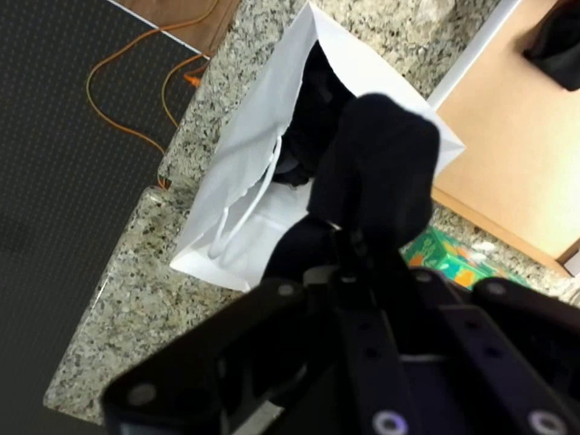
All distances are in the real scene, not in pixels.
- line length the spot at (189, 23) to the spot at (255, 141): 116.3 cm.
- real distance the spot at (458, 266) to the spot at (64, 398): 71.7 cm.
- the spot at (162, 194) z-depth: 61.2 cm.
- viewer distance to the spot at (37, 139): 153.1 cm.
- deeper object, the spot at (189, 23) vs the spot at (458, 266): The spot at (189, 23).
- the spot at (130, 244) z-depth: 63.3 cm.
